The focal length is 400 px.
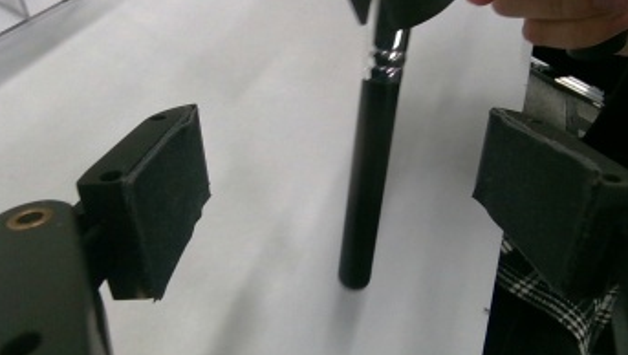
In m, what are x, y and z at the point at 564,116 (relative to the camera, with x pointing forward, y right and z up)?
(1.404, 0.904, 0.221)

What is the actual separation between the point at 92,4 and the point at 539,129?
0.834 ft

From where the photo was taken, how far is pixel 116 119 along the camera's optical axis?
201 millimetres

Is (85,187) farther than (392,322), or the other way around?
(392,322)

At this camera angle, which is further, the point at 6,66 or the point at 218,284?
the point at 6,66

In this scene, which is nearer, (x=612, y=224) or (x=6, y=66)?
(x=612, y=224)

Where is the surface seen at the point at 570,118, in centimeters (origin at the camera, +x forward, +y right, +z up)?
(140.9, 92.8, 21.5)

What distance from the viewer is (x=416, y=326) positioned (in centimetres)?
18.5

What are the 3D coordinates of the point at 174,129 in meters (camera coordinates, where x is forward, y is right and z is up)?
(0.096, -0.033, 0.012)

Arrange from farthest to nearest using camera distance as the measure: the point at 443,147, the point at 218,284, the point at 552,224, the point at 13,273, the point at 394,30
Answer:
the point at 443,147 → the point at 218,284 → the point at 394,30 → the point at 552,224 → the point at 13,273

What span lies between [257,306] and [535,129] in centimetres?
12.8

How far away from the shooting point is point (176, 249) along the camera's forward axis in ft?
0.32

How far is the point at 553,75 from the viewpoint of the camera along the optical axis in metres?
1.46

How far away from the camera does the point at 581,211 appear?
78 millimetres

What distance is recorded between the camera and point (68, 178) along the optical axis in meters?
0.18

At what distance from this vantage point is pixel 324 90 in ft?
0.82

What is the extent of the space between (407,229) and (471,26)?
0.23m

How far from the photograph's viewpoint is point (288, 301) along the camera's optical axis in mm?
176

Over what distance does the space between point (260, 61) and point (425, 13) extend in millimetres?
164

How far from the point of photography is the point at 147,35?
0.24m

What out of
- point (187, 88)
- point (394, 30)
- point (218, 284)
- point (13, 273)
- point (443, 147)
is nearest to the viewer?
point (13, 273)

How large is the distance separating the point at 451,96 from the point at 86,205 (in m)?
0.26

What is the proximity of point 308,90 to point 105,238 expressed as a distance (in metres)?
0.19
